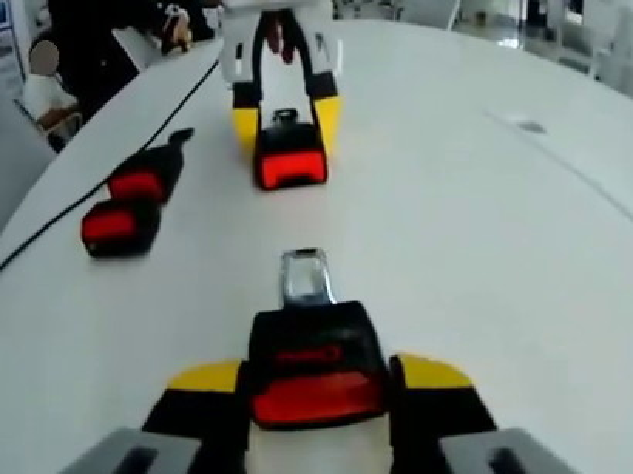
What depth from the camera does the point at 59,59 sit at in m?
0.811

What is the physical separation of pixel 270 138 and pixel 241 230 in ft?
0.262

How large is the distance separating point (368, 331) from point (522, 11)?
6564 millimetres

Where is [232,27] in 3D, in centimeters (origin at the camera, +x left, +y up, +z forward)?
(6.6, 16.4, 21.0)

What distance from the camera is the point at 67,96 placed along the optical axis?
3.922 feet

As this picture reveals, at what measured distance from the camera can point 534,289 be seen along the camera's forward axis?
14.9 centimetres

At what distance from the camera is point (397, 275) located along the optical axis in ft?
0.551

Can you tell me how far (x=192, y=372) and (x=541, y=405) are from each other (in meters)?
0.140

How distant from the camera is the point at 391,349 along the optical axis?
13.6 centimetres

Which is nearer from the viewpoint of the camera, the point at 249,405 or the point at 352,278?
the point at 249,405

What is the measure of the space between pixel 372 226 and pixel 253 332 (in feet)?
0.359

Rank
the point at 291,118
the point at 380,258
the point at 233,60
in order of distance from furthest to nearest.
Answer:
the point at 291,118 > the point at 233,60 > the point at 380,258

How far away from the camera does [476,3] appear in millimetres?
4231

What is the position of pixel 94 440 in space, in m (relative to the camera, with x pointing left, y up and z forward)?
(0.099, -0.095, 0.100)

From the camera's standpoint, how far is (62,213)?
23.8 cm

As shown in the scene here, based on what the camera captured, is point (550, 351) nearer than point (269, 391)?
No

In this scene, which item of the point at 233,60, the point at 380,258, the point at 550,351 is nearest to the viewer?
the point at 550,351

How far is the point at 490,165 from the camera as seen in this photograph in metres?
0.243

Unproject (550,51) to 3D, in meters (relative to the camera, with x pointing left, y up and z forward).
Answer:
(-3.692, 2.792, 3.458)

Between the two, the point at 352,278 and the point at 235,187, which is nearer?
the point at 352,278

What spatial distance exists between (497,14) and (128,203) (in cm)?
651.2

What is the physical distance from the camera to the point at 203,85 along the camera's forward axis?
0.511 m

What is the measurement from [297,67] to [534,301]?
0.550 m
